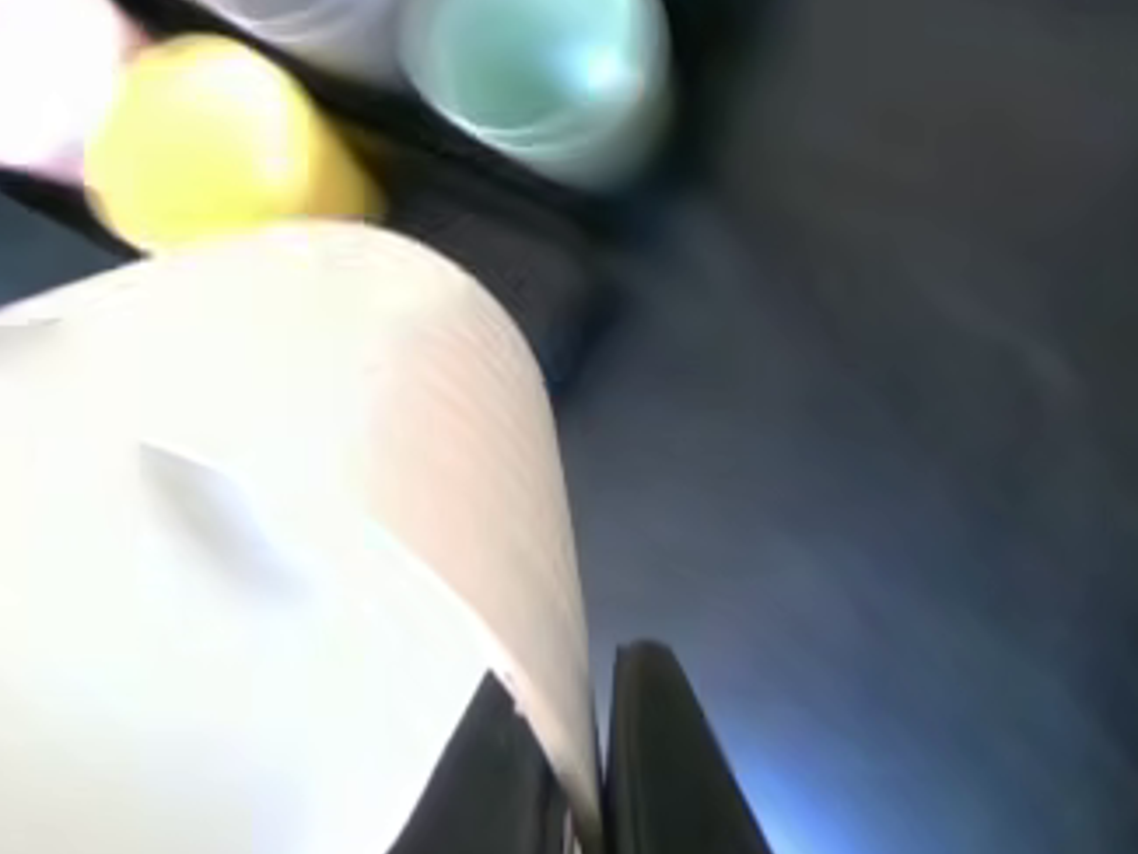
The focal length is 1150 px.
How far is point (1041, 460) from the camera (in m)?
0.375
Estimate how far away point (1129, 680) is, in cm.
35.6
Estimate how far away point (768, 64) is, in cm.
42.4
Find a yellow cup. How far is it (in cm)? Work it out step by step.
Position in the image: (218, 159)
Edge pixels: (84, 158), (323, 120)
Apparent span = √((323 − 84)² + (158 − 120)²) = 242 px
Actual span ≈ 8.1 cm
Depth = focal length × actual span / apparent span = 1150 × 8.1 / 242 = 38.5 cm
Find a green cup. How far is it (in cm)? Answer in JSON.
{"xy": [530, 19], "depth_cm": 36.7}
